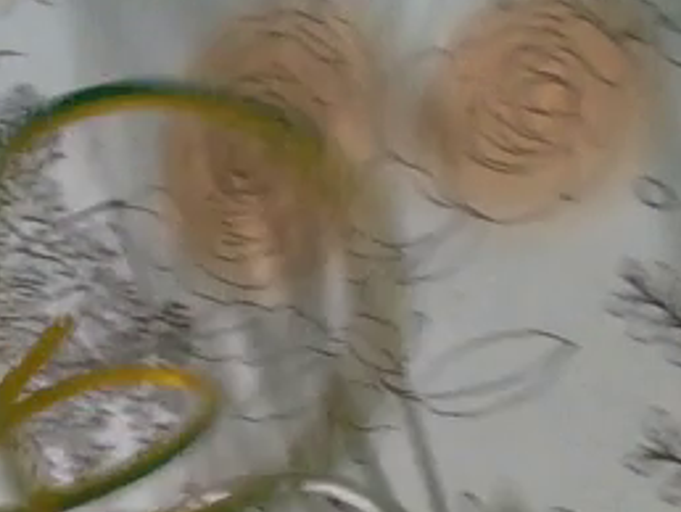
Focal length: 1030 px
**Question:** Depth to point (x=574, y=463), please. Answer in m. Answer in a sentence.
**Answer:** Point (x=574, y=463) appears at a camera distance of 0.107 meters.

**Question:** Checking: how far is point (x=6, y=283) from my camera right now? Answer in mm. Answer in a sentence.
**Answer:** Point (x=6, y=283) sits 179 millimeters from the camera.

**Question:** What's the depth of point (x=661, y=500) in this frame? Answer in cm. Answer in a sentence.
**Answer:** From the viewpoint of this photo, point (x=661, y=500) is 10.0 centimeters away.

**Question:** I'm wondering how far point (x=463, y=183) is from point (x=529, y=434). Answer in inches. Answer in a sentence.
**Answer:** The real-world distance between point (x=529, y=434) and point (x=463, y=183) is approximately 1.2 inches.

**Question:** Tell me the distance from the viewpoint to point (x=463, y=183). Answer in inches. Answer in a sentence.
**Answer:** From the viewpoint of this photo, point (x=463, y=183) is 4.8 inches away.

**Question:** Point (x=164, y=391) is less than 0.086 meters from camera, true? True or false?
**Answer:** False.

